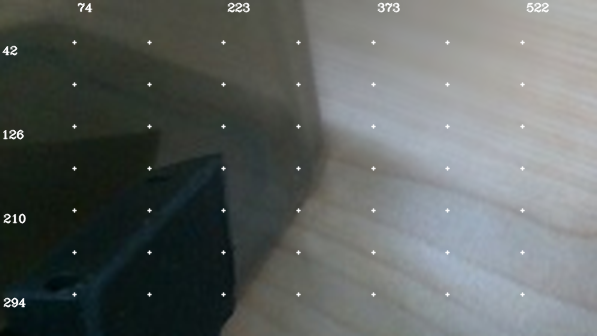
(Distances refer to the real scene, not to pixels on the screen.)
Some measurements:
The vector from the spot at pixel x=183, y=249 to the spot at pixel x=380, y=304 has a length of 6.1 cm.
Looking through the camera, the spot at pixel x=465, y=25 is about 17.8 cm away.
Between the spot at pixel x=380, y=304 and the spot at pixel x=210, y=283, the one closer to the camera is the spot at pixel x=210, y=283.
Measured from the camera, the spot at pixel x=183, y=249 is 8.7 cm away.
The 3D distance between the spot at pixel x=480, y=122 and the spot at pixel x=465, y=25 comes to 3.5 cm.
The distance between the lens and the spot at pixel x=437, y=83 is 16.8 cm.
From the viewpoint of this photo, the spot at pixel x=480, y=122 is 15.8 cm away.
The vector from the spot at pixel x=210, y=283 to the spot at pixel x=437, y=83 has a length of 9.5 cm.
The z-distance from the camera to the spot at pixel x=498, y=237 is 13.8 cm.
